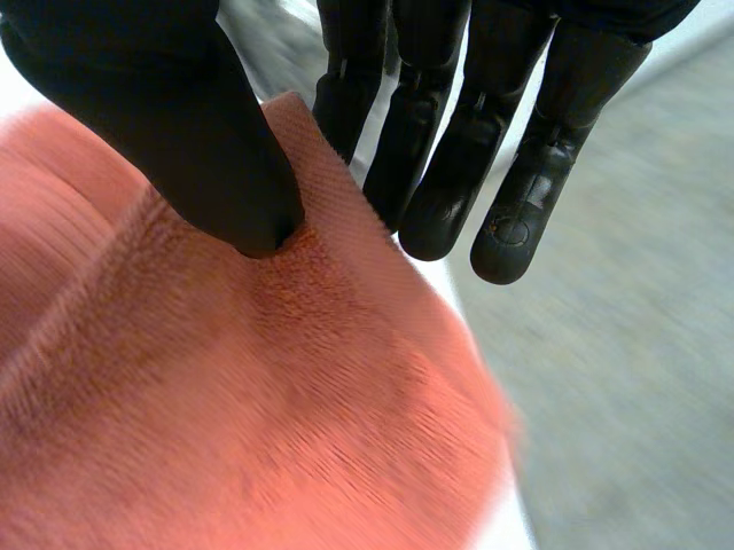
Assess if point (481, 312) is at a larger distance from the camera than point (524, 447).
Yes.
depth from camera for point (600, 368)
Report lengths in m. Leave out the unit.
0.599
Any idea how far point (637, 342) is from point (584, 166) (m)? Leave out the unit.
0.323
